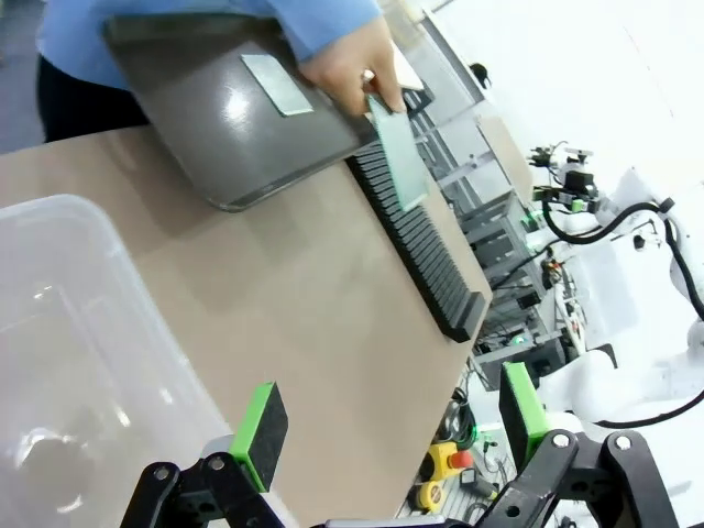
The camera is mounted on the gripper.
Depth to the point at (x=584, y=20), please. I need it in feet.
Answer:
Around 10 feet.
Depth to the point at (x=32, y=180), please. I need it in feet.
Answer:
Around 1 foot.
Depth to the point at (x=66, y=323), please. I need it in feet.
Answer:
Around 1 foot.
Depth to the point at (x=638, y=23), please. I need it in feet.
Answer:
Around 9 feet.
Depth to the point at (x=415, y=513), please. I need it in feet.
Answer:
Around 2 feet.
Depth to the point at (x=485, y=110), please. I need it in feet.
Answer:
Around 12 feet.
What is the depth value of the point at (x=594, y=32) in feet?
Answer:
The camera is 10 feet from the point at (x=594, y=32).
